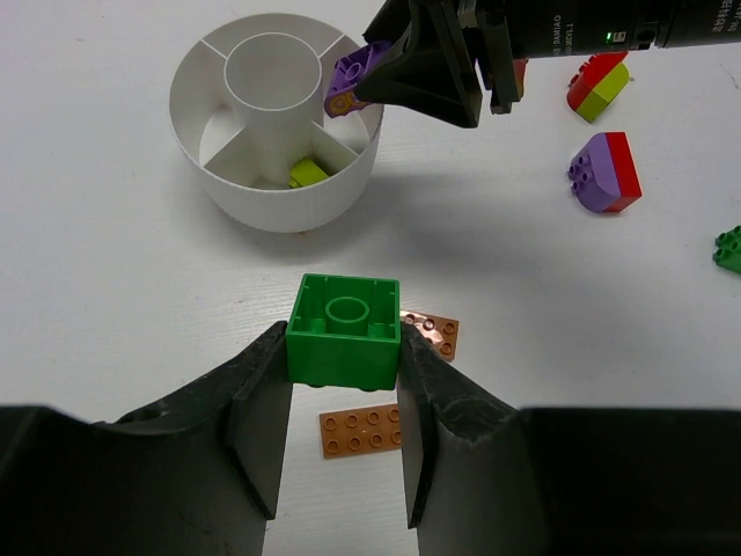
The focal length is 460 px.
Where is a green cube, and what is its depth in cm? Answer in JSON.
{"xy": [343, 336], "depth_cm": 12.6}
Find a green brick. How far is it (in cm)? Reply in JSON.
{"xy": [726, 255], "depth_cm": 39.3}
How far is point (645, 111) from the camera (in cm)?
44.8
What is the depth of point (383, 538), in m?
0.323
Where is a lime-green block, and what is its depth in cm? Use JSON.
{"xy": [305, 174], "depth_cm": 33.5}
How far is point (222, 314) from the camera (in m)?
0.361
